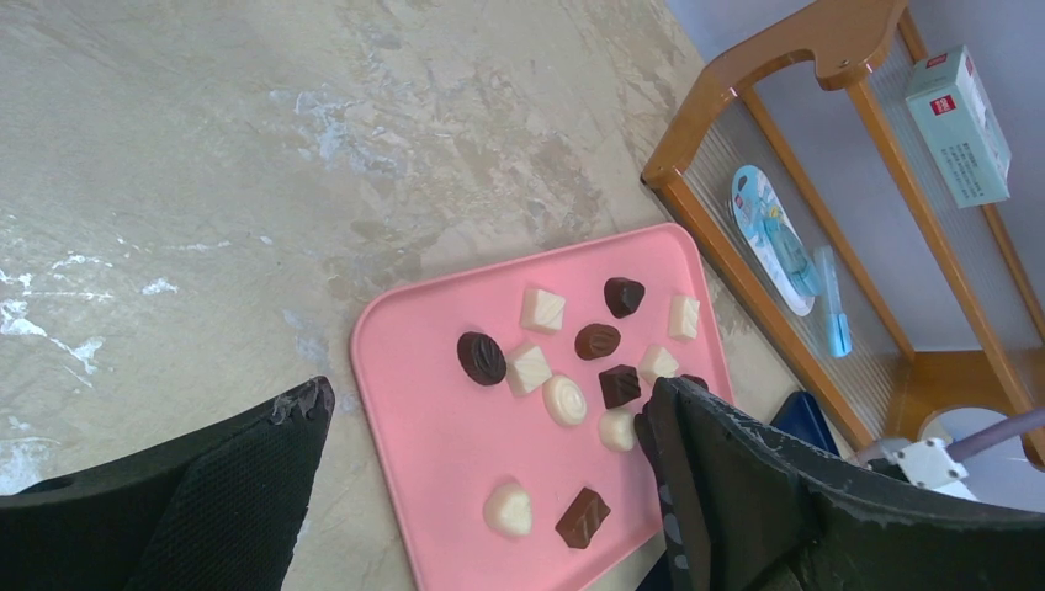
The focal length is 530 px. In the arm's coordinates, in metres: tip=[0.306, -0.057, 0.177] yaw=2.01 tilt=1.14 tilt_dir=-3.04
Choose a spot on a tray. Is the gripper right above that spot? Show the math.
Tray: pixel (419, 468)
Going straight down, the gripper lands at: (330, 396)
Offset right in the picture ≈ 0.052 m
Offset up in the picture ≈ -0.039 m
Picture right, in the arm's axes = (cos(yaw), sin(yaw)) = (cos(2.01), sin(2.01)) = (-0.425, 0.905)
Picture up, in the arm's axes = (-sin(yaw), cos(yaw)) = (-0.905, -0.425)
Move = offset right * picture right + offset up * picture up = 0.052 * (-0.425, 0.905) + (-0.039) * (-0.905, -0.425) = (0.013, 0.064) m
Target = tip + move = (0.306, -0.057) + (0.013, 0.064) = (0.319, 0.007) m
Length of the move = sqrt(0.013^2 + 0.064^2) = 0.065 m
Lined up (within 0.02 m)? 0.065 >= 0.02, so no
